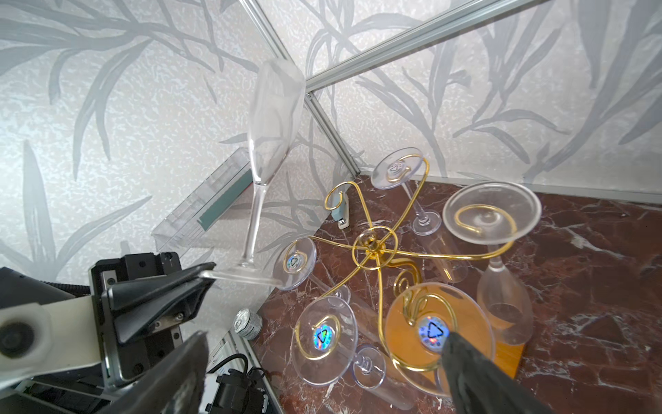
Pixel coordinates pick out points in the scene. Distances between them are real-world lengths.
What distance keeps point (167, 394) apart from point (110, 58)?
2.571 ft

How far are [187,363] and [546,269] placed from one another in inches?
22.94

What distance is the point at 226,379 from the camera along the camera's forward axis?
0.519 m

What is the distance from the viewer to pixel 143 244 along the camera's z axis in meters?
0.664

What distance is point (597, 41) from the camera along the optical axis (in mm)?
343

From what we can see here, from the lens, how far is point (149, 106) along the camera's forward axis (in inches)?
24.30

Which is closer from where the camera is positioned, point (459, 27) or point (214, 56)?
point (459, 27)

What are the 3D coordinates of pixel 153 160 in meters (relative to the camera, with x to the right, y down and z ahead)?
(-0.467, -0.124, 0.643)

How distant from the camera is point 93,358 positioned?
0.175 meters

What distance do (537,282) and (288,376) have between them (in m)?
0.585

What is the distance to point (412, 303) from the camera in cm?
18.8

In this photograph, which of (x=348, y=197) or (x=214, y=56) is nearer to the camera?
(x=214, y=56)

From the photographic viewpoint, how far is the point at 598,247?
0.408 meters

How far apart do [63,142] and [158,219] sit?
256mm

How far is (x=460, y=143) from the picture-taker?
0.616m

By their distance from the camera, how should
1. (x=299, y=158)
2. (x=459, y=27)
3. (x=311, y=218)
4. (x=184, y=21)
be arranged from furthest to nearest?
(x=311, y=218), (x=299, y=158), (x=184, y=21), (x=459, y=27)

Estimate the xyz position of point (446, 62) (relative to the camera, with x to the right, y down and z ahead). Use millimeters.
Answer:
(264, -291, 492)
